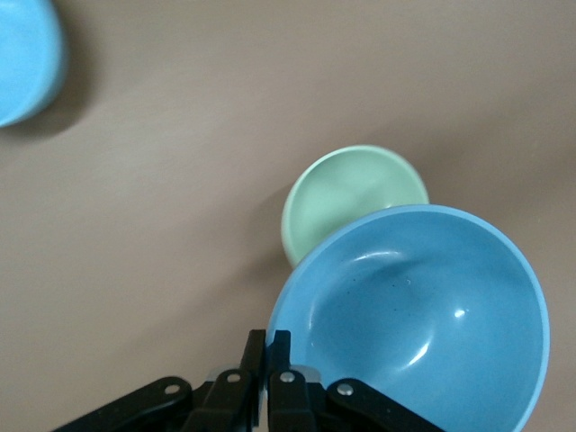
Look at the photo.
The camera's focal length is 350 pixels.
Estimate the distance between the camera and the spot at pixel [212, 125].
Answer: It's about 33.0 cm away.
is the spot at pixel [460, 247] more distant from the lens than the spot at pixel [58, 313]
Answer: No.
distance from camera to the spot at pixel [487, 20]?
Answer: The spot at pixel [487, 20] sits about 35.3 cm away.
